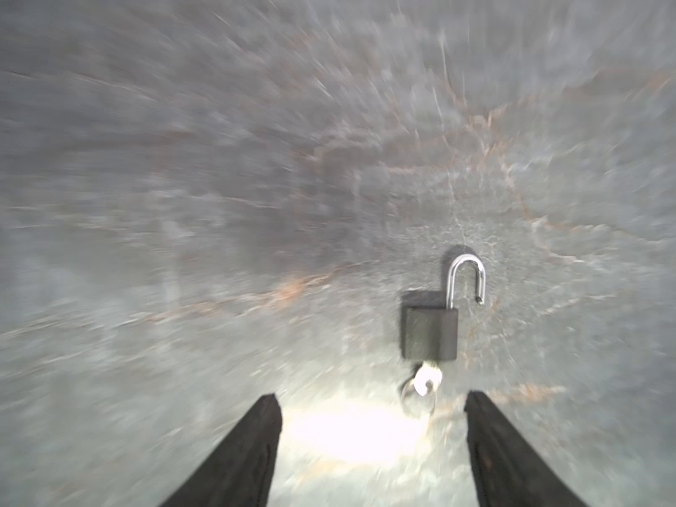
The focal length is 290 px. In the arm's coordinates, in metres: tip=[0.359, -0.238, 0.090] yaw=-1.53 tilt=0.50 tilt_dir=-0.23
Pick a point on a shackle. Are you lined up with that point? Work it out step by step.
Shackle: at (467, 257)
Where the gripper would land: (344, 344)
Gap right in the image ≈ 0.073 m
Gap up in the image ≈ 0.047 m
Image right, in the arm's axes = (cos(yaw), sin(yaw)) = (cos(-1.53), sin(-1.53)) = (0.041, -0.999)
Image up, in the arm's axes = (-sin(yaw), cos(yaw)) = (0.999, 0.041)
Move = gap right × image right + gap up × image up = 0.073 × (0.041, -0.999) + 0.047 × (0.999, 0.041) = (0.050, -0.071) m
New position = tip + move = (0.359, -0.238) + (0.050, -0.071) = (0.409, -0.309) m
Distance to move = √(0.050² + (-0.071)²) = 0.087 m
Lined up (within 0.02 m)? 0.087 ≥ 0.02, so no
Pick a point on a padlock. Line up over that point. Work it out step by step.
Padlock: at (430, 333)
Where the gripper would land: (344, 344)
Gap right in the image ≈ 0.046 m
Gap up in the image ≈ 0.007 m
Image right, in the arm's axes = (cos(yaw), sin(yaw)) = (cos(-1.53), sin(-1.53)) = (0.041, -0.999)
Image up, in the arm's axes = (-sin(yaw), cos(yaw)) = (0.999, 0.041)
Move = gap right × image right + gap up × image up = 0.046 × (0.041, -0.999) + 0.007 × (0.999, 0.041) = (0.009, -0.046) m
New position = tip + move = (0.359, -0.238) + (0.009, -0.046) = (0.368, -0.284) m
Distance to move = √(0.009² + (-0.046)²) = 0.047 m
Lined up already (within 0.02 m)? 0.047 ≥ 0.02, so no
